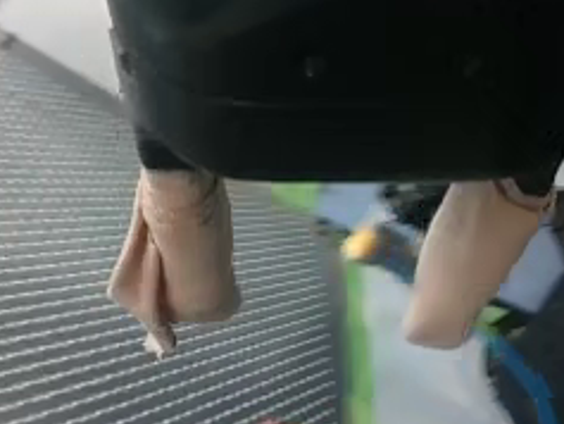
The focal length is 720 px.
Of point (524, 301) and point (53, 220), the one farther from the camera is point (524, 301).
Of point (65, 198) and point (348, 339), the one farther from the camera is point (348, 339).
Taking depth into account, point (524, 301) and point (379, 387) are 0.467 metres apart.
